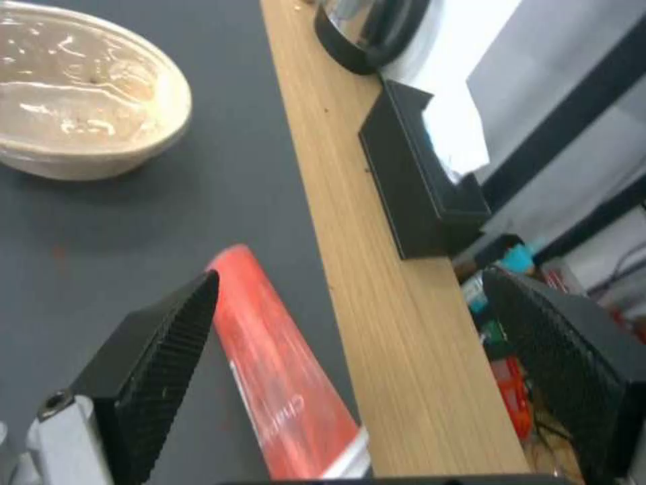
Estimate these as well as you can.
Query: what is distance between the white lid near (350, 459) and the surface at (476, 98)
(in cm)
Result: I get 49.7 centimeters.
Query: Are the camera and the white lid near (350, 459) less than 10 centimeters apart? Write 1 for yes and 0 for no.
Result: 0
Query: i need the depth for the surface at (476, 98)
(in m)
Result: Approximately 0.559 meters.
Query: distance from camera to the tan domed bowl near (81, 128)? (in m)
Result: The depth is 0.336 meters.
